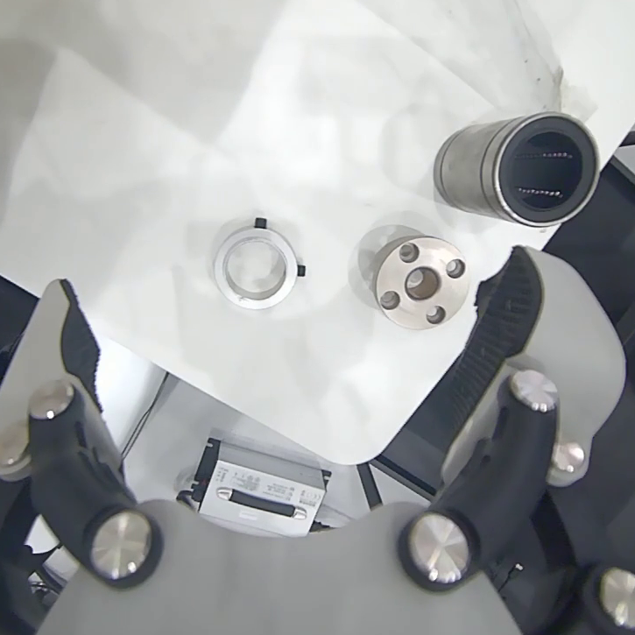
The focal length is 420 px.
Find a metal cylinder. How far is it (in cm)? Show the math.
Location: (477, 163)
Edge pixels: (509, 118), (523, 226)
Size in pixels = √((523 - 509)² + (226 - 118)²) = 109 px
Physical size ≈ 5.0 cm
Depth = focal length · physical size / size in pixels = 420 · 5.0 / 109 = 19.3 cm
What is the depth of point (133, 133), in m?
0.239
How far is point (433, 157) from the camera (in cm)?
24.9
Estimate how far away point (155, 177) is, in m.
0.245
